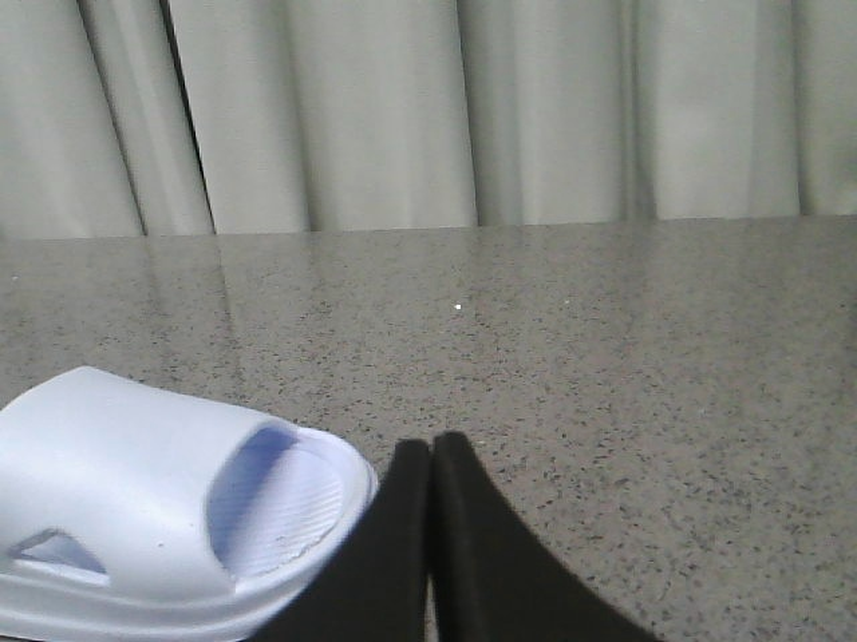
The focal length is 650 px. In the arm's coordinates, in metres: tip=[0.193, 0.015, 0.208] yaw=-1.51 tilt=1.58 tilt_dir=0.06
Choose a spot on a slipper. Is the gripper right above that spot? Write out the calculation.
Slipper: at (149, 508)
Going straight down, the gripper lands: below the image
Gap right in the image ≈ -0.090 m
Gap up in the image ≈ 0.069 m
Image right, in the arm's axes = (cos(yaw), sin(yaw)) = (cos(-1.51), sin(-1.51)) = (0.061, -0.998)
Image up, in the arm's axes = (-sin(yaw), cos(yaw)) = (0.998, 0.061)
Move = gap right × image right + gap up × image up = -0.090 × (0.061, -0.998) + 0.069 × (0.998, 0.061) = (0.063, 0.094) m
New position = tip + move = (0.193, 0.015) + (0.063, 0.094) = (0.256, 0.109) m
Length of the move = √(0.063² + 0.094²) = 0.113 m
Lined up (within 0.02 m)? 0.113 ≥ 0.02, so no
